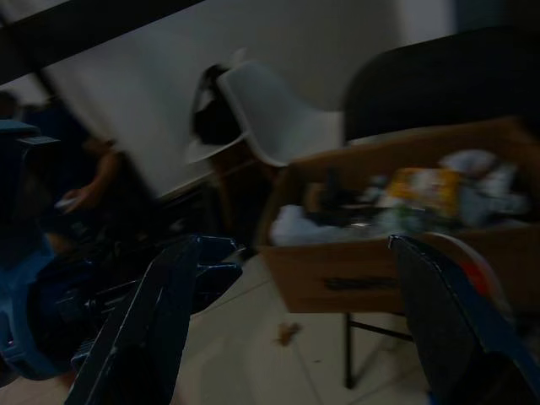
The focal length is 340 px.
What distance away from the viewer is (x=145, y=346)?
67 mm

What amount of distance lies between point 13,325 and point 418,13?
2.879 ft

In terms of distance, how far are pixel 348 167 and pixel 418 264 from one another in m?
0.65

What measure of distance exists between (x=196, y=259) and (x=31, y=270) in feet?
0.39

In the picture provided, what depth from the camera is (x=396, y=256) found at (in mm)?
108

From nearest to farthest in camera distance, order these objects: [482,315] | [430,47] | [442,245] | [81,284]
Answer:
[482,315]
[81,284]
[442,245]
[430,47]

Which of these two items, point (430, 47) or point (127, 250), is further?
point (430, 47)

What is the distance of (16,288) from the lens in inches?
6.81

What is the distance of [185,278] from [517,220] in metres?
0.53

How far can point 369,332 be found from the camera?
0.91m

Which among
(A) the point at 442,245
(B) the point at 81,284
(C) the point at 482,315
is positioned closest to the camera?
(C) the point at 482,315

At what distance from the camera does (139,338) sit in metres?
0.07

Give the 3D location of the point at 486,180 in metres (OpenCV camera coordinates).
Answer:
(0.330, -0.025, 0.521)

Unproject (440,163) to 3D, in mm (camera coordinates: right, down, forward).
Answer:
(327, -66, 659)

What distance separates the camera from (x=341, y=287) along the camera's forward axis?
1.754ft

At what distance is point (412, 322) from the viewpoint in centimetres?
9.2

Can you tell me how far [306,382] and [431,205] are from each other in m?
0.61

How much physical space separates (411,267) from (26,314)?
17.6 centimetres

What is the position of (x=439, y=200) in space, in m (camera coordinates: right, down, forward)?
(0.244, 0.004, 0.494)

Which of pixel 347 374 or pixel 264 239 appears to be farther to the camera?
pixel 347 374

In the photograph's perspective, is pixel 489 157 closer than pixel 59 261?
No

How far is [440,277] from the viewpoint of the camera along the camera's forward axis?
8.0 cm

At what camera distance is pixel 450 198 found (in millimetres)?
489
